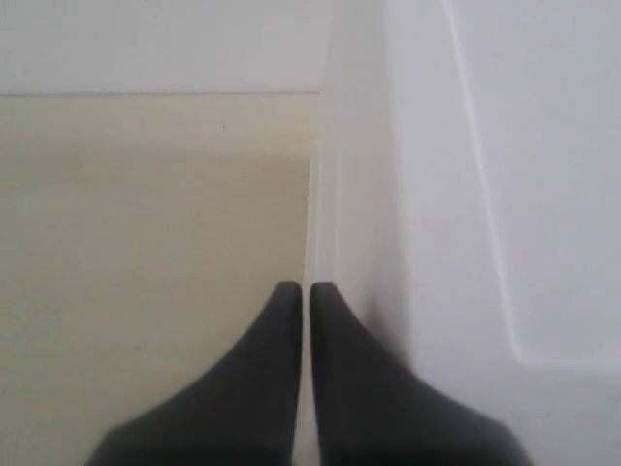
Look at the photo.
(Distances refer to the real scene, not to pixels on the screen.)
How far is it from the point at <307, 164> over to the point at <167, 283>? roughly 153mm
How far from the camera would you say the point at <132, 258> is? 350mm from the camera.
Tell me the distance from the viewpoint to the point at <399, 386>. About 72mm from the camera.
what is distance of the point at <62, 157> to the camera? About 392mm.
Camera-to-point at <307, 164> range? It's 413mm away.
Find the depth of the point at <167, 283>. The depth is 342mm.
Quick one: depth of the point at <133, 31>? The depth is 376mm.
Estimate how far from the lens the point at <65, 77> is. It's 416mm away.
